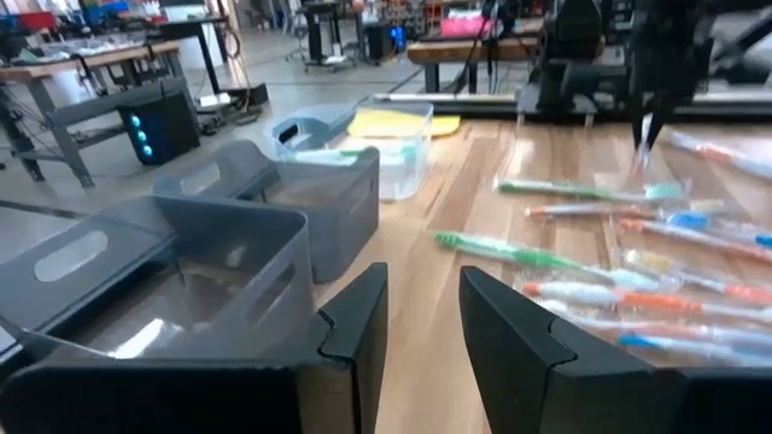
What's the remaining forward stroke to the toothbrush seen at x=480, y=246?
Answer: 251 mm
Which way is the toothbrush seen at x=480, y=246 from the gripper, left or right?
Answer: right
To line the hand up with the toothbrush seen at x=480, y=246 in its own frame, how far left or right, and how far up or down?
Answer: right by 78 mm, down by 97 mm
